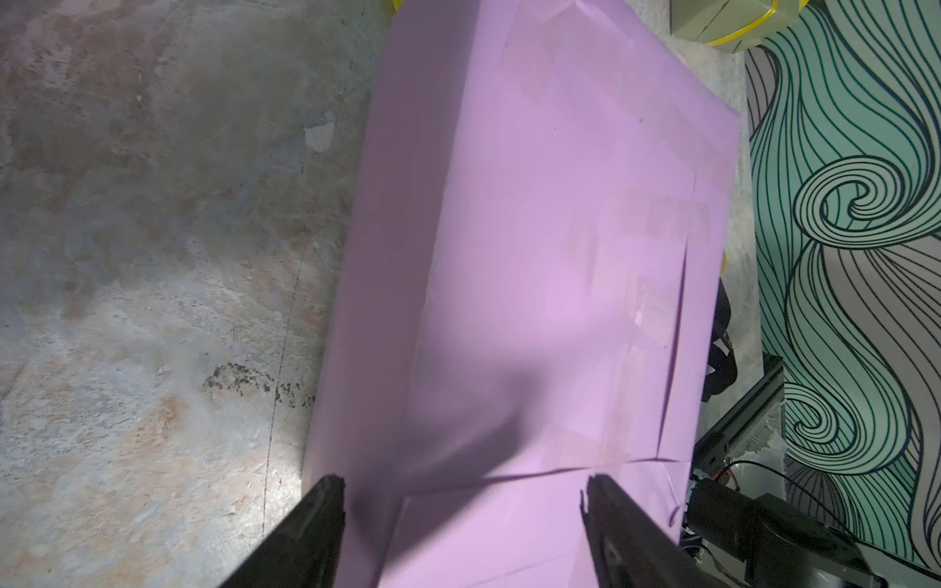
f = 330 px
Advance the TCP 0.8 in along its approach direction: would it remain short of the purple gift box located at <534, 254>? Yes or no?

yes

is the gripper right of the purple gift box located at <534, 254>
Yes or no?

no

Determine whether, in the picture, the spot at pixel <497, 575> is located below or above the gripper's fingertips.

below

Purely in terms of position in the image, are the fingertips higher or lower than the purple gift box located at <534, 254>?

lower

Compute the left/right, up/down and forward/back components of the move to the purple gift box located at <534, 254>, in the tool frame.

right: 0.9 in, up: 2.1 in and forward: 1.4 in

